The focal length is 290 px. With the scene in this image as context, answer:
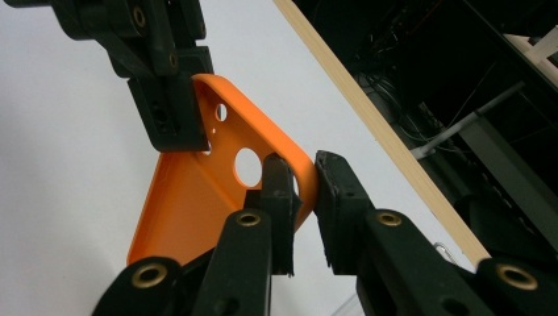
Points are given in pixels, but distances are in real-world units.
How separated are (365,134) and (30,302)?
1.381 feet

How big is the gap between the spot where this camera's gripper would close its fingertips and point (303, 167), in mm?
18

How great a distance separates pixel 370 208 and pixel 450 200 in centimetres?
178.2

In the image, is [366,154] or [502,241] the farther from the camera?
[502,241]

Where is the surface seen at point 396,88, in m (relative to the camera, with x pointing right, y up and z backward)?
(0.782, 0.453, -1.883)

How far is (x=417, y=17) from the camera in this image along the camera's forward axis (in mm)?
1797

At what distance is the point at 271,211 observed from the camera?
0.074 metres

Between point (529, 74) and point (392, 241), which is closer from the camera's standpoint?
point (392, 241)

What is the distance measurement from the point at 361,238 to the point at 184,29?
12.0 cm

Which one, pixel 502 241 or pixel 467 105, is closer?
pixel 502 241

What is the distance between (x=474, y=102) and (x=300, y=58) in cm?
152.9

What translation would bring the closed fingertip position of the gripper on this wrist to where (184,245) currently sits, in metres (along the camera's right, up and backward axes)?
(-0.061, -0.043, -0.048)

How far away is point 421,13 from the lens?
1774mm

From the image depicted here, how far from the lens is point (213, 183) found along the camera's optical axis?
0.429ft

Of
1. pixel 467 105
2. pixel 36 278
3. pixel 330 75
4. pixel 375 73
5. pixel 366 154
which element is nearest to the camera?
pixel 36 278

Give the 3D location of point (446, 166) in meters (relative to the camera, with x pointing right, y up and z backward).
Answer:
(1.037, -0.056, -1.752)

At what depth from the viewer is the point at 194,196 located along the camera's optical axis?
142mm

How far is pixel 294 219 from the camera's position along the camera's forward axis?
8.2 centimetres

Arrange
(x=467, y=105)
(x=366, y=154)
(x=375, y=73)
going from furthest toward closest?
(x=375, y=73) > (x=467, y=105) > (x=366, y=154)

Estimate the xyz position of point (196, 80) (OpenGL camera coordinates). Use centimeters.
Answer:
(-3.1, 2.9, -11.0)

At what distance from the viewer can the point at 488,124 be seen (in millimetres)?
1411

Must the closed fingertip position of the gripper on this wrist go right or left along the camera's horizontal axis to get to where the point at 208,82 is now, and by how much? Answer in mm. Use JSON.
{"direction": "left", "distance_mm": 35}

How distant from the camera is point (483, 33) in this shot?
2.885ft

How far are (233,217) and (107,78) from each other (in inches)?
12.04

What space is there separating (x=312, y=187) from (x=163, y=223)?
108mm

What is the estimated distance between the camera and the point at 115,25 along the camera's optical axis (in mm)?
79

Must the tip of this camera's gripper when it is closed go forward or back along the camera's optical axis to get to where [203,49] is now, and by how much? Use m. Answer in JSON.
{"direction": "forward", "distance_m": 0.022}
